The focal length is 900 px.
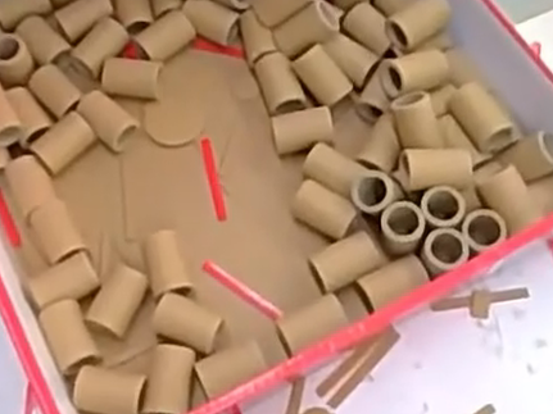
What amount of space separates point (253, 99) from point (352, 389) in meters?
0.134

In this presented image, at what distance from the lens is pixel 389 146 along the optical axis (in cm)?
38.1

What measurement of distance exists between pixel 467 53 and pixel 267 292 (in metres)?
0.138

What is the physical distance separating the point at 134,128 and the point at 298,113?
0.239ft

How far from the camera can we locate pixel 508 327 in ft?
1.209

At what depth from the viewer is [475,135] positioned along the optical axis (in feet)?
1.218

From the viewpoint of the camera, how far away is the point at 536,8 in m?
0.435

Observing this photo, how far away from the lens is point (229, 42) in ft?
1.380

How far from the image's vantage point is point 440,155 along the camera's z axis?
36.0cm

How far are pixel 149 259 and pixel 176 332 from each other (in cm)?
3.2

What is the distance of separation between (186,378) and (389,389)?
7.9cm

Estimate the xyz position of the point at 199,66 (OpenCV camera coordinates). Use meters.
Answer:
(-0.036, -0.067, 0.418)

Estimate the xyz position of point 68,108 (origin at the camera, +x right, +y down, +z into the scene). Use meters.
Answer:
(-0.093, -0.044, 0.396)

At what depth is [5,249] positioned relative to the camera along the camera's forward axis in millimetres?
373

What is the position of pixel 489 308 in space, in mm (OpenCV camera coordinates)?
(86, 40, 372)

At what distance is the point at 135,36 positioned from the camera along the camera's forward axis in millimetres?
412

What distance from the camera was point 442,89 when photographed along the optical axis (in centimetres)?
38.5
